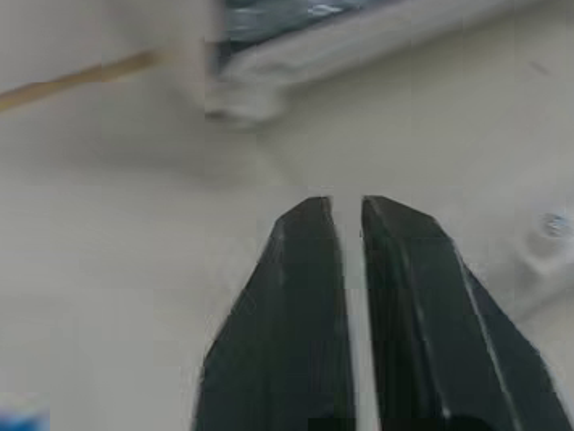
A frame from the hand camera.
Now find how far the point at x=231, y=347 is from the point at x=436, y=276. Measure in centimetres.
About 2.4 centimetres apart.
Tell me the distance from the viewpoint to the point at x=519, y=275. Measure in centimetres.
The depth is 23.7 centimetres.
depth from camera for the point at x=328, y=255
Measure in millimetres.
Somewhere near 78 millimetres.
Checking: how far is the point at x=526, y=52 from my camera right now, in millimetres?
Roughly 298 millimetres.
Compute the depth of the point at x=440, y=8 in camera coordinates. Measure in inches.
Looks like 11.1 inches.
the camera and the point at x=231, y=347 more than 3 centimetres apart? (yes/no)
Yes
